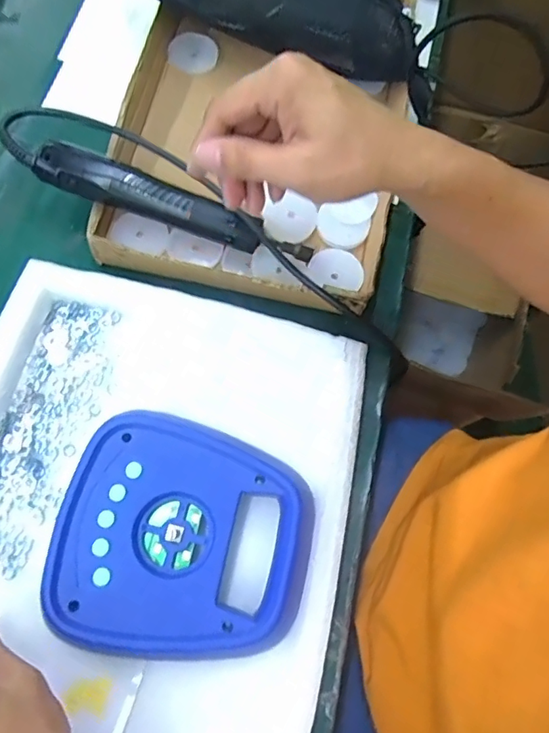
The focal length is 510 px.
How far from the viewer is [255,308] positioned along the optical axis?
0.425 meters

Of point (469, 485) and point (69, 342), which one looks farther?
point (469, 485)

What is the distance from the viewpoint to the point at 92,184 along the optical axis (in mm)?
434

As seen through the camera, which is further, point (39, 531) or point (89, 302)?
point (89, 302)

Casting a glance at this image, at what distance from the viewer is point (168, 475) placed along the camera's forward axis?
0.363m

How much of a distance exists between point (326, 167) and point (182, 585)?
0.287m

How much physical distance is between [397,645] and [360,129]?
449 millimetres

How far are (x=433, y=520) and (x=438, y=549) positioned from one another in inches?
1.07

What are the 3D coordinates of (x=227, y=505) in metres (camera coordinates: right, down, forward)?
(-0.033, 0.099, 0.363)

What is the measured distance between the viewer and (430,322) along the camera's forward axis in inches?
46.17

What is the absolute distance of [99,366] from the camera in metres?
0.417

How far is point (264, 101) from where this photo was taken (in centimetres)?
30.9

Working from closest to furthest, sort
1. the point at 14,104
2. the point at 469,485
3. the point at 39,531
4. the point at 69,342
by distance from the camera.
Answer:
the point at 39,531, the point at 69,342, the point at 469,485, the point at 14,104

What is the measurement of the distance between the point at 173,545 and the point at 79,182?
0.303 meters

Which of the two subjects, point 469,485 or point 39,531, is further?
point 469,485

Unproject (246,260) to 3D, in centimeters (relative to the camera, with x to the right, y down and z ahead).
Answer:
(-2.6, -9.9, 47.8)

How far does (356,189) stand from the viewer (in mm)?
328

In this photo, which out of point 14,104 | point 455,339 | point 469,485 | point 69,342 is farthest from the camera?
point 455,339

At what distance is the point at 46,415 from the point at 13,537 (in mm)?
92

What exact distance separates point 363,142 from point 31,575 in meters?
0.370

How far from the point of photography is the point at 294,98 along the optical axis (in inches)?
11.88

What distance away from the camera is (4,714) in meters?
0.263

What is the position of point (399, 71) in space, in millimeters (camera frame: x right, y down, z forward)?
(123, -290, 505)
